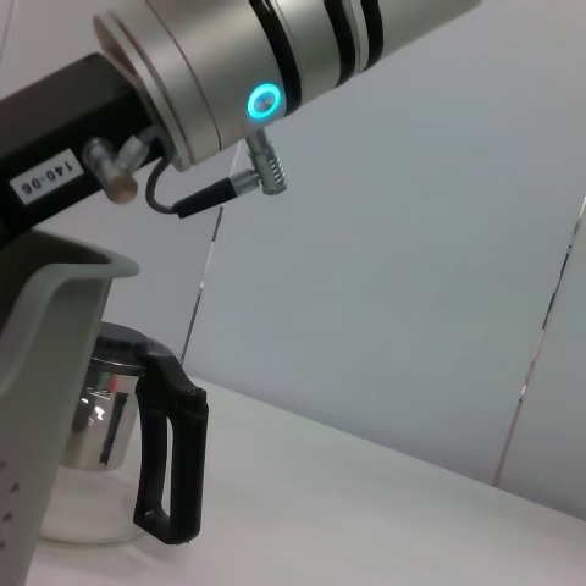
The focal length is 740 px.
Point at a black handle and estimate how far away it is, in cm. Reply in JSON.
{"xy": [167, 396], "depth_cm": 43.8}
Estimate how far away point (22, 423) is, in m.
0.230
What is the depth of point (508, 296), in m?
0.818
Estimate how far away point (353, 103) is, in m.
0.838
